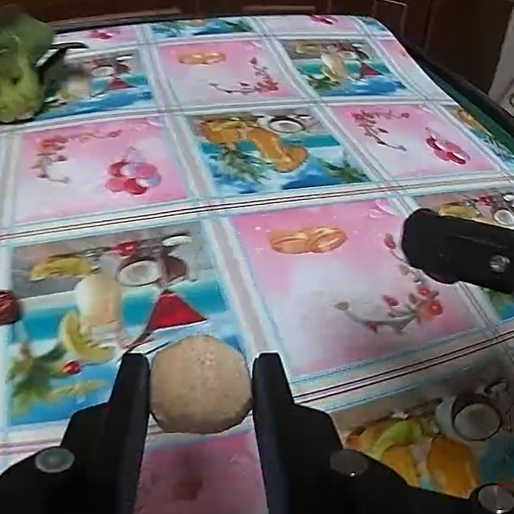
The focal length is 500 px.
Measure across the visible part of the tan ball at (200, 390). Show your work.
Real span ~ 2.4 cm
Edge pixels: (200, 335), (200, 433)
Span in pixels = 433 - 335 = 98 px
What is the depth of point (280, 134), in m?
0.419
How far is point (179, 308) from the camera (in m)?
0.272
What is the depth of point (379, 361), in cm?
24.8
